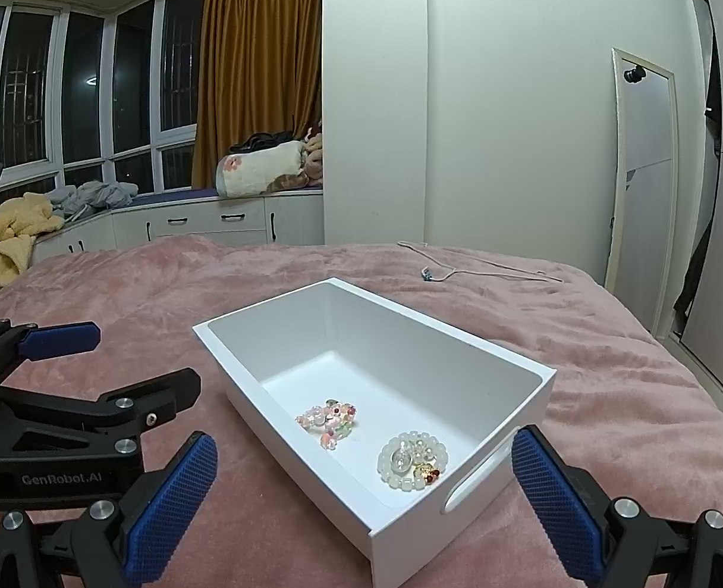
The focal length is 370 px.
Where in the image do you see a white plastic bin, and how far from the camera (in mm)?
(538, 391), 226 mm

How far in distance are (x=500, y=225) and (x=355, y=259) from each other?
0.832m

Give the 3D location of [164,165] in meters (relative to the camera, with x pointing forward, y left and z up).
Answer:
(2.316, 1.457, 0.981)

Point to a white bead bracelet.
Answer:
(414, 461)

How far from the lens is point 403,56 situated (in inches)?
43.73

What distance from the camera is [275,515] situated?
24.5cm

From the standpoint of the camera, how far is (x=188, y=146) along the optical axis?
2235 millimetres

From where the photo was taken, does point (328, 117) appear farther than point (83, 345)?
Yes

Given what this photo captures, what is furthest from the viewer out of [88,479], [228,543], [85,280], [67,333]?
[85,280]

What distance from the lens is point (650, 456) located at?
22.3 cm

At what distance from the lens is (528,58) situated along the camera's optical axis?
3.583ft

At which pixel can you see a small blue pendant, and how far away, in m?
(427,274), 0.658 m

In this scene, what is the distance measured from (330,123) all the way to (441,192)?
48.9 centimetres

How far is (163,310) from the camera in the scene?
536mm

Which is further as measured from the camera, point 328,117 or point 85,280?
point 328,117

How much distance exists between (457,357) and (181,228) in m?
1.897

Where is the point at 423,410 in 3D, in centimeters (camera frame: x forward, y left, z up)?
(35.3, -6.3, -11.7)

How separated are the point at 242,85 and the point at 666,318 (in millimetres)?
2714

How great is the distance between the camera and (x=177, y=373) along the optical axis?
14.0cm

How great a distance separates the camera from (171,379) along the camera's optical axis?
13.5cm
